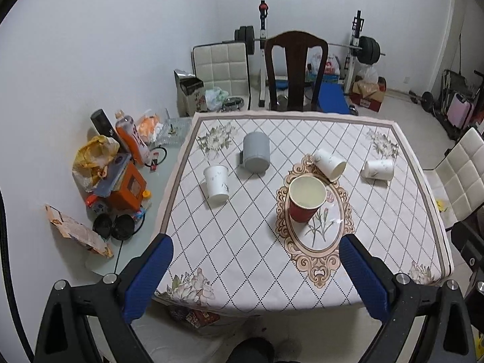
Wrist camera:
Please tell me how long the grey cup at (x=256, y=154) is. About 12.6 cm
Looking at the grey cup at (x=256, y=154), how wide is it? About 8.6 cm
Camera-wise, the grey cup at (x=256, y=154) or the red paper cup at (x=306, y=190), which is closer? The red paper cup
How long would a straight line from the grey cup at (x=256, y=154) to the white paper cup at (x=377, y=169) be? About 37.9 cm
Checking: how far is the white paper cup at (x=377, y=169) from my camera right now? About 55.8 cm
